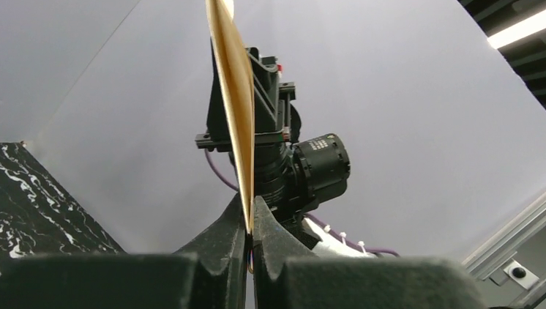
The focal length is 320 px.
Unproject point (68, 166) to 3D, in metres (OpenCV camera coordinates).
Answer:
(-0.551, 0.032, 0.815)

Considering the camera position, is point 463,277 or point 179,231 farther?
point 179,231

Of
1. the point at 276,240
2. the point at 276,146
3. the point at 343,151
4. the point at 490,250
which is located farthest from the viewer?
the point at 490,250

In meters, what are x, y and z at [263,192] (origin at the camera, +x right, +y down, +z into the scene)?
(-0.010, 0.039, 0.326)

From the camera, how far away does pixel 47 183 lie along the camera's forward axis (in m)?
0.742

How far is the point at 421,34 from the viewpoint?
72.3cm

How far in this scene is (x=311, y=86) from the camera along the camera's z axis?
2.442ft

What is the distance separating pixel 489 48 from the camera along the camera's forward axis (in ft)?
2.366

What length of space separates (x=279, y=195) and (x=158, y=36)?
0.644m

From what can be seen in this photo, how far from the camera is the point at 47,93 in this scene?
753 millimetres

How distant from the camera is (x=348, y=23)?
0.729 metres

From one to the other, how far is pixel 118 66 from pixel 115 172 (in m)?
0.275

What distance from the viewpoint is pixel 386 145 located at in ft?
2.489

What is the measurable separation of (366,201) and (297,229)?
0.459m

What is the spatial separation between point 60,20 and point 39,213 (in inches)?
16.26

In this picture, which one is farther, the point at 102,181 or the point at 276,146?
the point at 102,181

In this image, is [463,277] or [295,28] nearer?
[463,277]

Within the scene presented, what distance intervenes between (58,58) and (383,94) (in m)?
0.755

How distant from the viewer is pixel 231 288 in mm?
63

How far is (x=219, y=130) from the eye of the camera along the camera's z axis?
25.9 centimetres

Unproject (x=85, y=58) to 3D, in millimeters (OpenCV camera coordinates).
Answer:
(-478, -246, 782)

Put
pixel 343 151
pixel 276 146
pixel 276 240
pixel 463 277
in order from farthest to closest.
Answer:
pixel 343 151
pixel 276 146
pixel 276 240
pixel 463 277

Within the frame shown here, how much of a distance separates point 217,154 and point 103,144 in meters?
0.307
